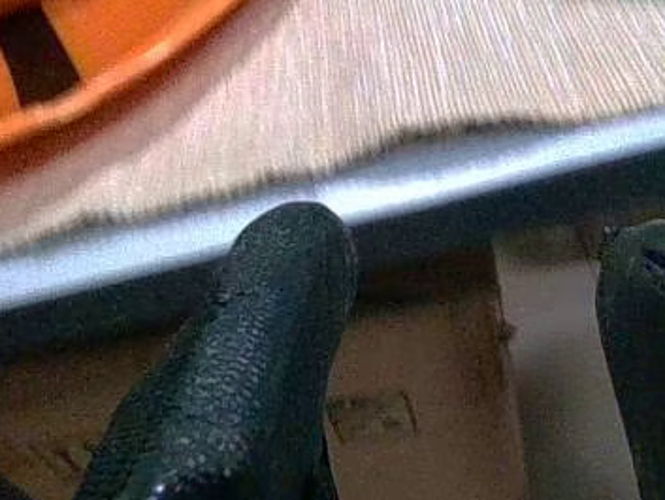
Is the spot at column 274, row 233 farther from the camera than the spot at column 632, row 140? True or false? false
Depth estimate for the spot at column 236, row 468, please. approx. 60 mm
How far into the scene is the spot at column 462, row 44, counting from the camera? approx. 185 mm
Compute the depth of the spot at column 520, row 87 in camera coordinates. approx. 169 mm
